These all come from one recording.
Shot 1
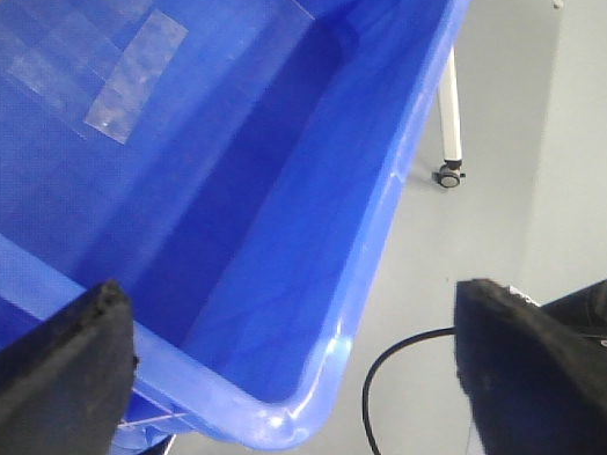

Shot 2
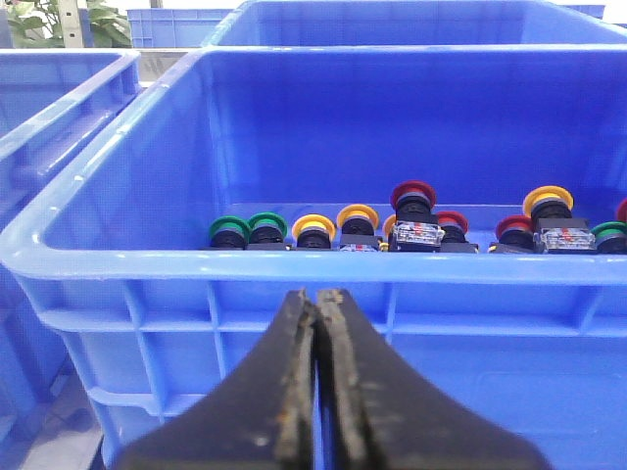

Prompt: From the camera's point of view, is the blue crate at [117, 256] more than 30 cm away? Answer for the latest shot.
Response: no

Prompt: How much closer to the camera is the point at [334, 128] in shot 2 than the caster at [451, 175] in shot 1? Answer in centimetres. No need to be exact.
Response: 116 cm

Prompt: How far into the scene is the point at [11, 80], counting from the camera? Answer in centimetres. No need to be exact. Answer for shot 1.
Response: 37 cm

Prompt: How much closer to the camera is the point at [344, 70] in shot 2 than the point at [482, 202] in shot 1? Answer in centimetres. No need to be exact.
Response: 125 cm

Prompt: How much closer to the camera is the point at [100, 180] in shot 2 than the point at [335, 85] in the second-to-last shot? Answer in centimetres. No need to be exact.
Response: 27 cm

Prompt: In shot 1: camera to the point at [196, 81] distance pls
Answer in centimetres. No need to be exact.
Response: 45 cm

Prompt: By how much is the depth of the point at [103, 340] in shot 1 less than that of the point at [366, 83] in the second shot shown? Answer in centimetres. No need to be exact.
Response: 33 cm

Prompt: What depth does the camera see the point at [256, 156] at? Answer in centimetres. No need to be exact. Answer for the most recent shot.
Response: 47 cm

